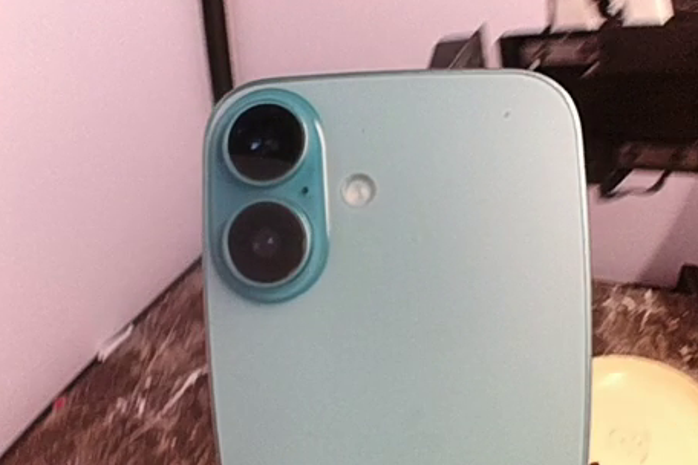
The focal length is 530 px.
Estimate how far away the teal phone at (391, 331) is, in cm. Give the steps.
Actual size ≈ 6.9 cm
Edges: (208, 331), (590, 331)
Apparent size = 590 − 208 = 382 px
Depth = focal length × actual size / apparent size = 530 × 6.9 / 382 = 9.6 cm
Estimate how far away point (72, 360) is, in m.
0.550
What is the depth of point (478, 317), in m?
0.089
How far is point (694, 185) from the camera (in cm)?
64.8
